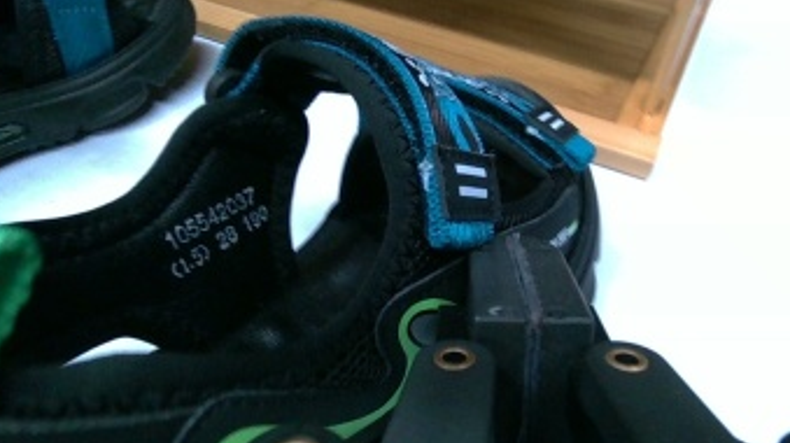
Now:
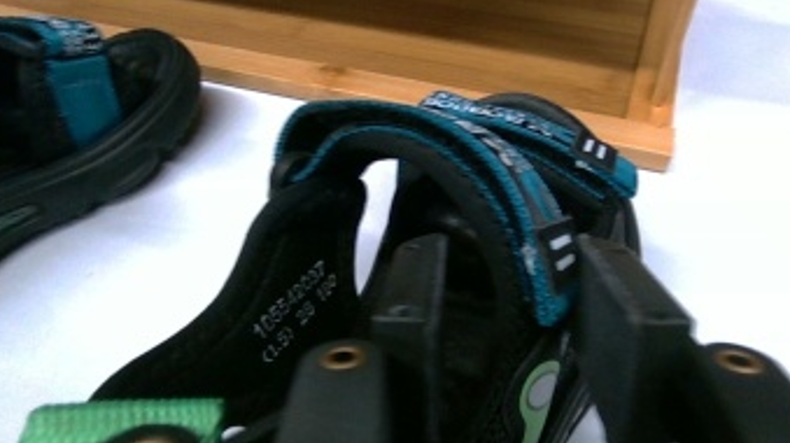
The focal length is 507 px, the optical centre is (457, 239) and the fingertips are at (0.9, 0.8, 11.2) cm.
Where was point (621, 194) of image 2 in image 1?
[570, 166]
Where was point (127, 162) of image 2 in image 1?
[116, 93]
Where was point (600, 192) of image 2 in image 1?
[548, 161]
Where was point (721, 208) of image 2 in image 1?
[694, 219]
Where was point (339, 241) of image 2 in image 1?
[276, 175]
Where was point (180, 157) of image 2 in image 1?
[171, 98]
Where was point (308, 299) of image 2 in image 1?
[232, 224]
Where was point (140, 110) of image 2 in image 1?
[133, 45]
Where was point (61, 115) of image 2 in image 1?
[55, 38]
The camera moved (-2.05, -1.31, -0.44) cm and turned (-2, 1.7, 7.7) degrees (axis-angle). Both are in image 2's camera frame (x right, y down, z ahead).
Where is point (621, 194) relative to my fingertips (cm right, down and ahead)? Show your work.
Same point in image 1: (570, 166)
Lens distortion: small
Corrected for the turn = (570, 166) rotated by (2, -1.7, -7.7) degrees = (543, 135)
Parallax in x = 543 - 621 = -78 px
Pixels from centre = 543 - 457 = 86 px
Depth = (focal length · move right - pixels from centre · move ahead) / parallax = (507 · (-2.05) - 86 · (-0.44)) / (-78) = (-1039.35 - (-37.84)) / (-78) = -1001.51 / (-78) = 12.8 cm
Right of the camera = (x - centre x) · depth / focal length = (621 - 457) · 12.8 / 507 = 4.1 cm
Down from the camera = (y - centre y) · depth / focal length = (194 - 239) · 12.8 / 507 = -1.1 cm
Offset = (right, down, depth) - fingertips = (4.1, -1.1, 12.8) - (0.9, 0.8, 11.2) = (3.2, -1.9, 1.6) cm
Between the fingers? no
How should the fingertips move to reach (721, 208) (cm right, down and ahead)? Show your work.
Same point in image 1: (694, 219)
Lens distortion: small
Corrected for the turn = (694, 219) rotated by (2, -1.7, -7.7) degrees = (671, 171)
Parallax in x = 671 - 721 = -50 px
Pixels from centre = 671 - 457 = 214 px
Depth = (focal length · move right - pixels from centre · move ahead) / parallax = (507 · (-2.05) - 214 · (-0.44)) / (-50) = (-1039.35 - (-94.16)) / (-50) = -945.19 / (-50) = 18.9 cm
Right of the camera = (x - centre x) · depth / focal length = (721 - 457) · 18.9 / 507 = 9.8 cm
Down from the camera = (y - centre y) · depth / focal length = (208 - 239) · 18.9 / 507 = -1.2 cm
Offset = (right, down, depth) - fingertips = (9.8, -1.2, 18.9) - (0.9, 0.8, 11.2) = (8.9, -2.0, 7.7) cm
Between the fingers? no
